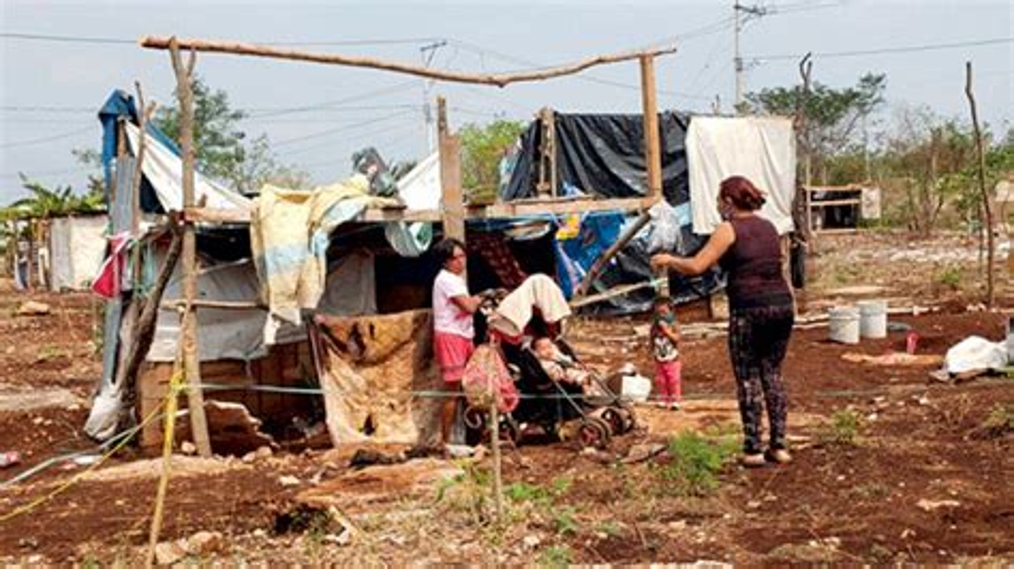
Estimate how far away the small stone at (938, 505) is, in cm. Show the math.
Edge pixels: (916, 505), (960, 505)
True size: about 22.4 cm
Apparent size = 960 - 916 = 44 px
Focal length: about 1160 px
Distance from the camera = focal length * true size / apparent size = 1160 * 22.4 / 44 = 590.5 cm
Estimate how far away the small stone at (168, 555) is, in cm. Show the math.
Edge pixels: (154, 554), (186, 554)
True size: about 14.5 cm
Apparent size = 186 - 154 = 32 px
Distance from the camera = focal length * true size / apparent size = 1160 * 14.5 / 32 = 525.6 cm
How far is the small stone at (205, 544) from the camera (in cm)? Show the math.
Edge pixels: (187, 544), (223, 539)
True size: about 17.4 cm
Apparent size = sqrt((223 - 187)^2 + (544 - 539)^2) = 36 px
Distance from the camera = focal length * true size / apparent size = 1160 * 17.4 / 36 = 560.7 cm
